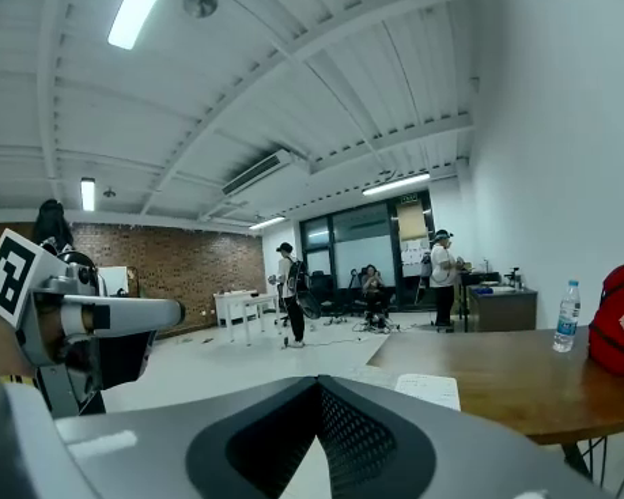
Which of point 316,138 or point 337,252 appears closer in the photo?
point 316,138

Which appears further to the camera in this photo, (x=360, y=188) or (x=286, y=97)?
(x=360, y=188)

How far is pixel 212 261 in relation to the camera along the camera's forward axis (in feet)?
16.177

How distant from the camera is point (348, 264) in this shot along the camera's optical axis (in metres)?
4.931

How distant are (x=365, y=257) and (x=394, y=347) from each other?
4134 millimetres

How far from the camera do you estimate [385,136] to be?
2.716 meters

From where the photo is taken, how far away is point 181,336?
3740 mm

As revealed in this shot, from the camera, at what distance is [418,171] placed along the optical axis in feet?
12.319

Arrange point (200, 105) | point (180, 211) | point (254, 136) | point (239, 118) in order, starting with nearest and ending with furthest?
point (200, 105)
point (239, 118)
point (254, 136)
point (180, 211)

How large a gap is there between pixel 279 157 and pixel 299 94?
850mm

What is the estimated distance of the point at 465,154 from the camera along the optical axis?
3019mm

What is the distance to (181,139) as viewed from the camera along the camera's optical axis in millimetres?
2316

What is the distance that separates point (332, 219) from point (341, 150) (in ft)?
7.529

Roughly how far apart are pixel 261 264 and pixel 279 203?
2.060 metres

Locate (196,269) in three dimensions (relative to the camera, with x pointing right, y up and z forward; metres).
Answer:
(-2.761, -0.429, 4.563)

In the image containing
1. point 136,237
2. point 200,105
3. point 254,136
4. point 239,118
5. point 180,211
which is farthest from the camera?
point 180,211

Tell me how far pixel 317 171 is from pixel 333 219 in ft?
6.738

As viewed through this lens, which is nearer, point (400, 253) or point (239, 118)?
point (239, 118)

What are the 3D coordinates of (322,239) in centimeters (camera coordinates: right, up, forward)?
(27.4, 24.6, 522.8)

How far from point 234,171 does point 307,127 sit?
1523mm

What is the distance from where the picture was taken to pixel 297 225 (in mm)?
5354

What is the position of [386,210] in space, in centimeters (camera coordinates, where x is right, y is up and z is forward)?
(165.6, 90.7, 445.4)

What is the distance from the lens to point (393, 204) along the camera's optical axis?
4.366 meters
